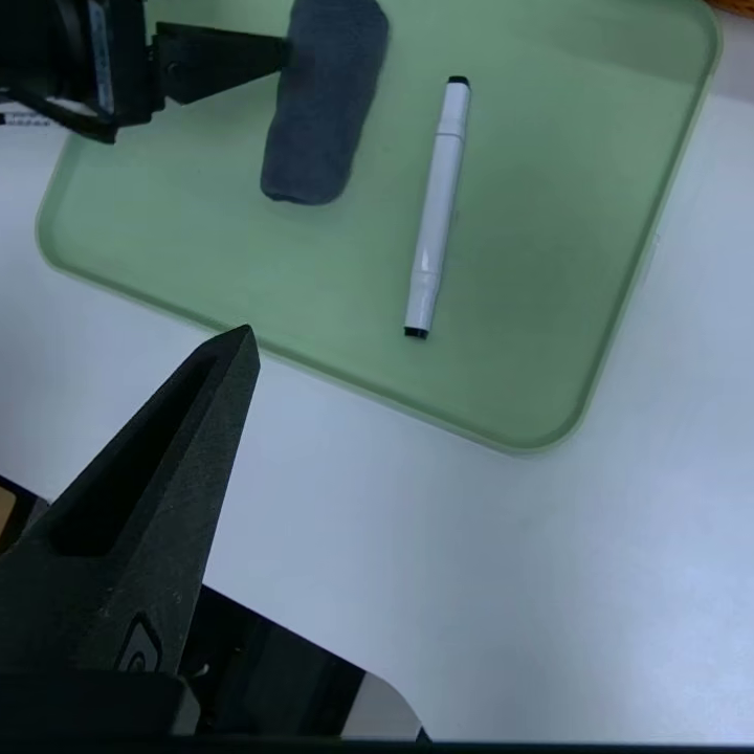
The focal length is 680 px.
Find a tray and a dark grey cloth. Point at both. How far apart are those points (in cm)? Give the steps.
Tray: at (591, 69), depth ≈ 38.4 cm
Dark grey cloth: at (320, 56), depth ≈ 36.9 cm
Difference across the image ≈ 15.0 cm
Depth difference = 38.4 - 36.9 = 1.5 cm
Distance = sqrt(difference across the image^2 + depth difference^2) = sqrt(15.0^2 + 1.5^2) = 15.1 cm
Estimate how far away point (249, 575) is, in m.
0.399
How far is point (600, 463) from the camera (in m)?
0.361
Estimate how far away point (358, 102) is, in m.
0.390
